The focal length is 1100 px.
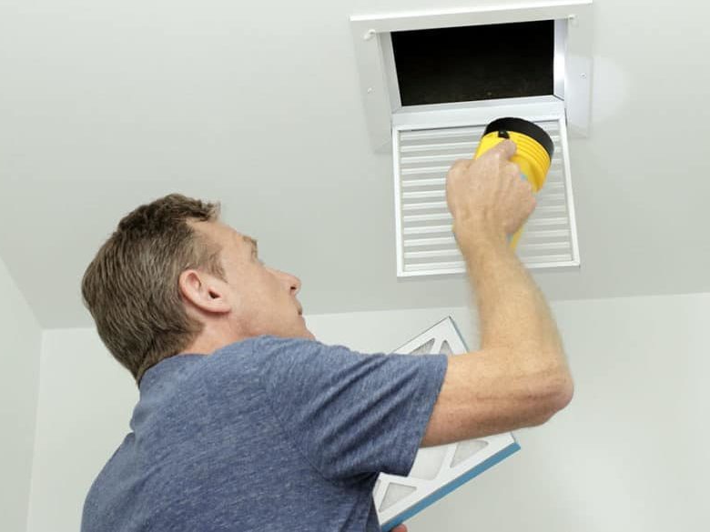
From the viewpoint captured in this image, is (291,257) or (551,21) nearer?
(551,21)

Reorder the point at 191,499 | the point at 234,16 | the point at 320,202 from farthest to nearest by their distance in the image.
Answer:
the point at 320,202 > the point at 234,16 > the point at 191,499

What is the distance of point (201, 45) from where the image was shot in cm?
189

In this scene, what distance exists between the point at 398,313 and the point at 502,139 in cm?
94

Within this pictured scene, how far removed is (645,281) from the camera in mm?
2377

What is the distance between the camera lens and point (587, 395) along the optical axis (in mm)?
2336

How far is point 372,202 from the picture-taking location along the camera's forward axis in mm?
2190

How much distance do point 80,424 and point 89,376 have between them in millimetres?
110

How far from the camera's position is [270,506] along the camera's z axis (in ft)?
3.90

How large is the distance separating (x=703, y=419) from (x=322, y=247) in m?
0.87

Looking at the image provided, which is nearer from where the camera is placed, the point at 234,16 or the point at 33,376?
the point at 234,16

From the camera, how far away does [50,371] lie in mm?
2486

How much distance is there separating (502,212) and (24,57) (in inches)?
37.8

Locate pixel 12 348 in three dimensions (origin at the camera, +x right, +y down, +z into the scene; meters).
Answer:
(-0.74, 0.18, 2.36)

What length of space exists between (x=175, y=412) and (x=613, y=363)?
53.6 inches

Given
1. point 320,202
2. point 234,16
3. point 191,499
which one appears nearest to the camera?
point 191,499

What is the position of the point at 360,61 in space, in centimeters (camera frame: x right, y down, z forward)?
(1, -35, 189)

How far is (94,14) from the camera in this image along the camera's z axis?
185 centimetres

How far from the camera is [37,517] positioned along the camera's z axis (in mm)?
2349

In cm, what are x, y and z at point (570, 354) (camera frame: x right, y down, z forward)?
(46, 19, 237)

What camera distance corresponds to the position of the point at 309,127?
203cm

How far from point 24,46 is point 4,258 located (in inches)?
23.0
